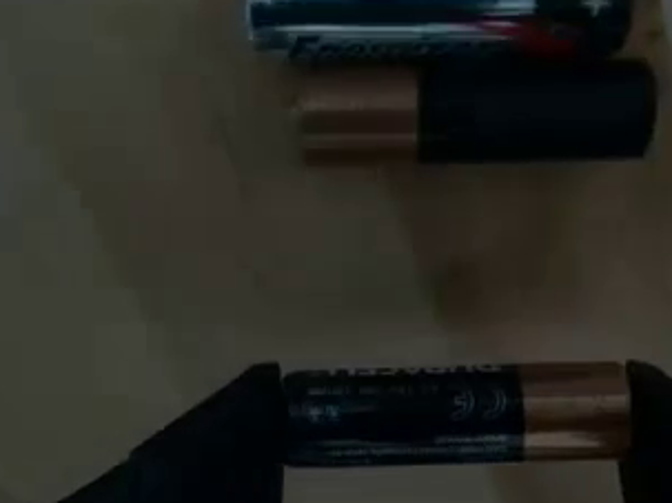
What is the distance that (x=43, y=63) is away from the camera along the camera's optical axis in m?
0.108

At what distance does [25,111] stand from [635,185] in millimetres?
93

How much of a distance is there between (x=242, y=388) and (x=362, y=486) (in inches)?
1.98

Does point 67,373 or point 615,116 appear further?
point 67,373

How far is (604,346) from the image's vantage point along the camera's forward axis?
118mm

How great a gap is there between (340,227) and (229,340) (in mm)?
28

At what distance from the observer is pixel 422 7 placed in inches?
3.52

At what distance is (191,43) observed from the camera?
0.345 ft

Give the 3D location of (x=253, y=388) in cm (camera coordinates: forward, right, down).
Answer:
(9.1, -1.0, 1.7)

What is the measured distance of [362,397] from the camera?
91 millimetres

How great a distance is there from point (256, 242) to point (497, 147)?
0.042m

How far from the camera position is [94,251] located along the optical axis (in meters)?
0.118

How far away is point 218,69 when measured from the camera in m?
0.106

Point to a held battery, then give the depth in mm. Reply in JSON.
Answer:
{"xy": [455, 415], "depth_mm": 89}

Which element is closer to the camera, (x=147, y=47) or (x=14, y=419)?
(x=147, y=47)

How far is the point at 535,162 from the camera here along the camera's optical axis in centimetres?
10.8

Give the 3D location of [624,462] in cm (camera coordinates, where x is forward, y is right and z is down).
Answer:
(9.3, 3.9, 2.8)
